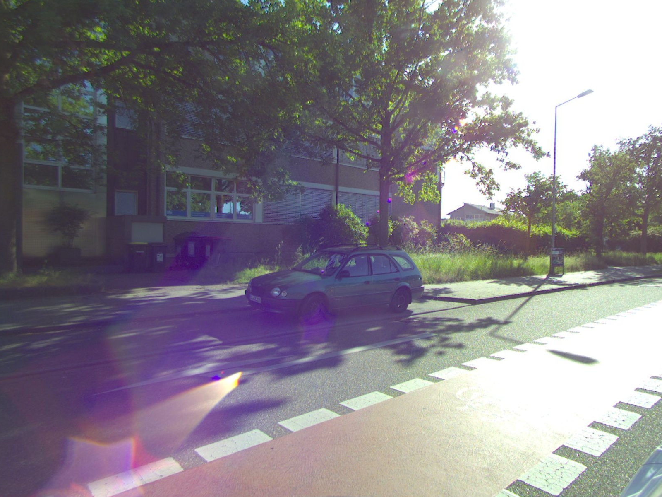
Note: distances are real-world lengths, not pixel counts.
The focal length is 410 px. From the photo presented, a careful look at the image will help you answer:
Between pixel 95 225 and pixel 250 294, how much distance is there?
1222 centimetres

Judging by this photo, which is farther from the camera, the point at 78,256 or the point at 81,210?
the point at 78,256

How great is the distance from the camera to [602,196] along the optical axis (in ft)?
100

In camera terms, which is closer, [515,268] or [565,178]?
[515,268]

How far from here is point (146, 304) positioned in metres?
8.56

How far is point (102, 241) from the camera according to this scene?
17.2m

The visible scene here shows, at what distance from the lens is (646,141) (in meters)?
37.4

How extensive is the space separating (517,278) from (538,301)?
5.58m

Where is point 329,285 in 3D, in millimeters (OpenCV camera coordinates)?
(-24, 697, 7957)

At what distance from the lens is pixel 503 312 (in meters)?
9.31

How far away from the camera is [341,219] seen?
58.9ft

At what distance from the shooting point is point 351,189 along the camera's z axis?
1026 inches

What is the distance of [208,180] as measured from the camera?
22.7 metres

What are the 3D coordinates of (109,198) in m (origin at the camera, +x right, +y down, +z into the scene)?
(-9.59, -2.10, 17.98)

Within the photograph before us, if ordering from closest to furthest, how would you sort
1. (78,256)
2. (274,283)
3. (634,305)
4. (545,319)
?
(274,283) → (545,319) → (634,305) → (78,256)

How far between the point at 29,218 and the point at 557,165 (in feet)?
77.2

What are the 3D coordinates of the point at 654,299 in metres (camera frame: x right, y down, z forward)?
(9.28, 1.40, 11.56)

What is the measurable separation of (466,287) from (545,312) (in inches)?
153

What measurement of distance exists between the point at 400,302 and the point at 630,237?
198 feet

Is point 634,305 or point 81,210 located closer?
point 634,305

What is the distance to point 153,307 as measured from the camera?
8.40m

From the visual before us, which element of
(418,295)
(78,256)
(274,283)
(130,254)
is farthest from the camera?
(78,256)

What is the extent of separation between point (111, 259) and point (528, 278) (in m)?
16.4
